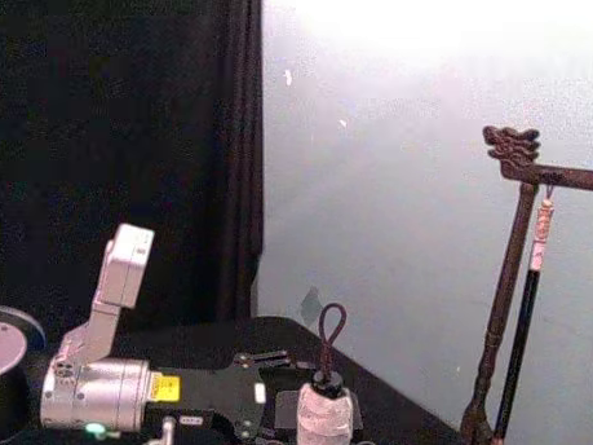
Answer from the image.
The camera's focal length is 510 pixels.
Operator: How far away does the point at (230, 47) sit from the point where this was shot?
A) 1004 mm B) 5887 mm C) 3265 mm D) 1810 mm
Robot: A)
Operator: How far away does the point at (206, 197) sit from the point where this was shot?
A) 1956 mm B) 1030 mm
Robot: B)
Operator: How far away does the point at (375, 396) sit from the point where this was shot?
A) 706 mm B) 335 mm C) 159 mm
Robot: A)
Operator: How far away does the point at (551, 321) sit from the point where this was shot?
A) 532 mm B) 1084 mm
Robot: A)
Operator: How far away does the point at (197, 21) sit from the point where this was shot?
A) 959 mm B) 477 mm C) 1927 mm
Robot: A)
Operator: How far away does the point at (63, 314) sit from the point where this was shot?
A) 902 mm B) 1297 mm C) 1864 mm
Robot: A)
